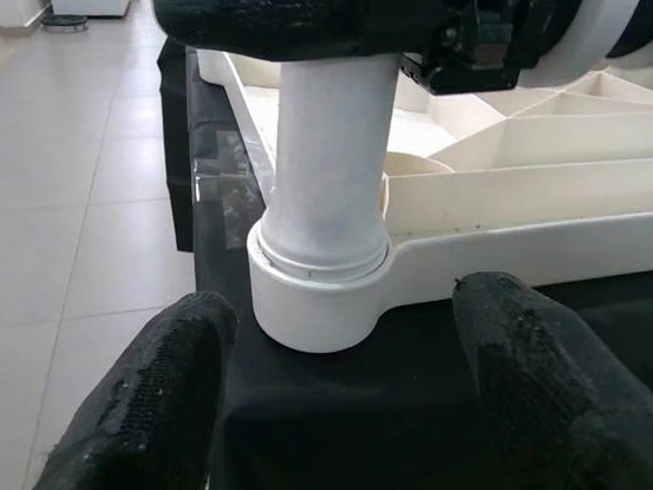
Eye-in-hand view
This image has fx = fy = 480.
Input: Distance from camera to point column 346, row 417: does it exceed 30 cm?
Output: no
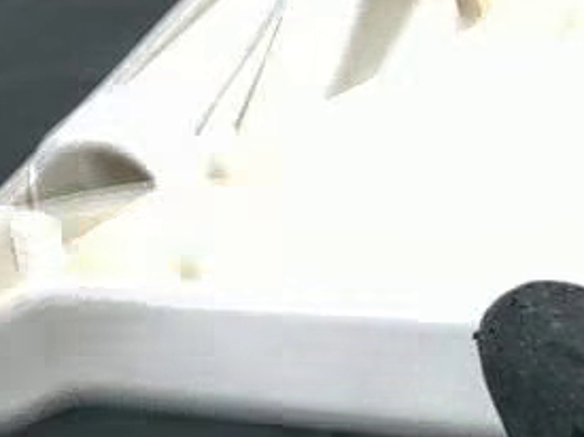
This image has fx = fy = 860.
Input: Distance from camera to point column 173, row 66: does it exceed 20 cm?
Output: yes
